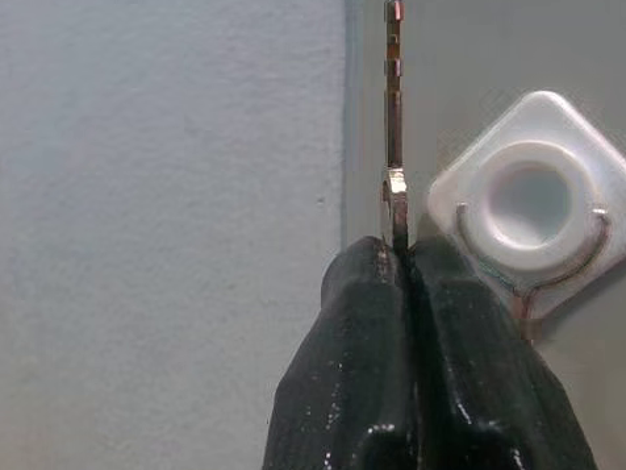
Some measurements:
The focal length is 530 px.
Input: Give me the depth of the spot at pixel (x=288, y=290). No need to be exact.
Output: roughly 17cm
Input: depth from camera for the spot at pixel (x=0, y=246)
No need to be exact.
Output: roughly 28cm
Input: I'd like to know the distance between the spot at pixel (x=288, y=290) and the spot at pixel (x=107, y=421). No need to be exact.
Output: roughly 12cm
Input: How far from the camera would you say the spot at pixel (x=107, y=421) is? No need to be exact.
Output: roughly 24cm
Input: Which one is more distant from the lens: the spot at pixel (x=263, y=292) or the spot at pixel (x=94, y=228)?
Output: the spot at pixel (x=94, y=228)
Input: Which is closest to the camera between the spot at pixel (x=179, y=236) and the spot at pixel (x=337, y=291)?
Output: the spot at pixel (x=337, y=291)
